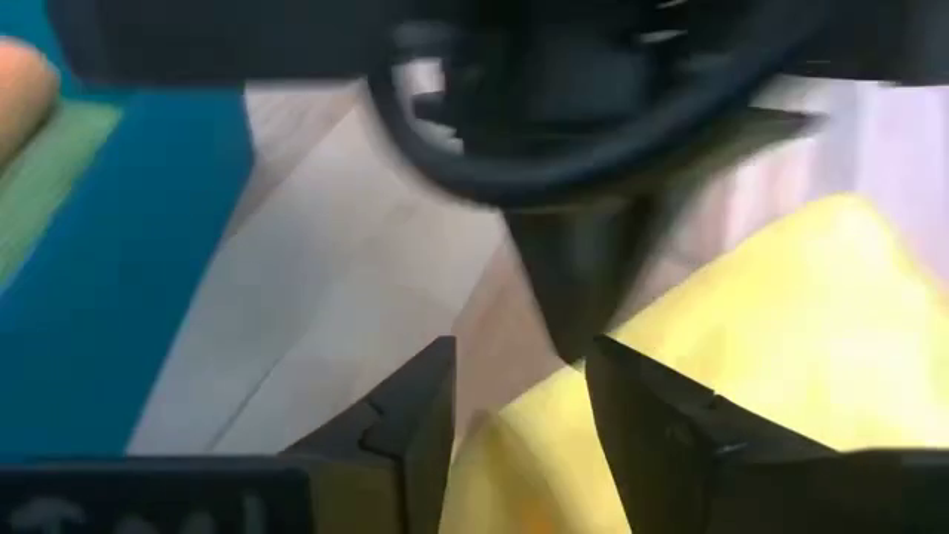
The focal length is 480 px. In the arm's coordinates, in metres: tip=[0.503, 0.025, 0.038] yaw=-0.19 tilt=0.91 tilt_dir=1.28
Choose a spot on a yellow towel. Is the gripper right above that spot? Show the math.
Yellow towel: pixel (512, 447)
Spot straight below the gripper: (489, 409)
Gap right in the picture: about 0.007 m
Gap up in the picture: about -0.012 m
Picture right, in the arm's axes = (cos(yaw), sin(yaw)) = (cos(-0.19), sin(-0.19)) = (0.982, -0.189)
Picture up, in the arm's axes = (-sin(yaw), cos(yaw)) = (0.189, 0.982)
Move = gap right * picture right + gap up * picture up = 0.007 * (0.982, -0.189) + (-0.012) * (0.189, 0.982) = (0.005, -0.013) m
Goal = tip + move = (0.503, 0.025) + (0.005, -0.013) = (0.508, 0.012) m
Distance to move = sqrt(0.005^2 + (-0.013)^2) = 0.014 m
Lined up (within 0.02 m)? 0.014 < 0.02, so yes
